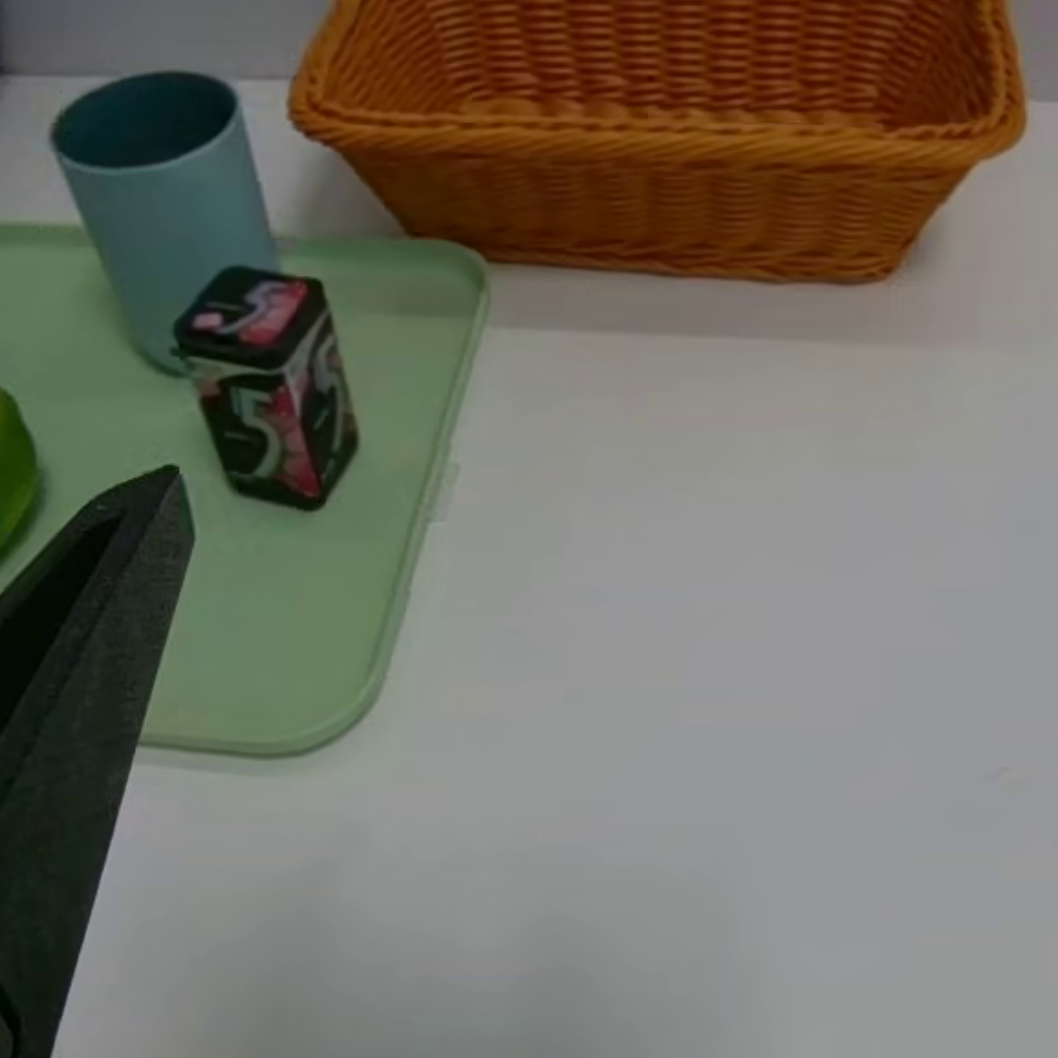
(1) the black gum box at column 259, row 324 how wide
Solution: ~2.0 in
(2) How much length does the black gum box at column 259, row 324 have?
Solution: ~3.4 in
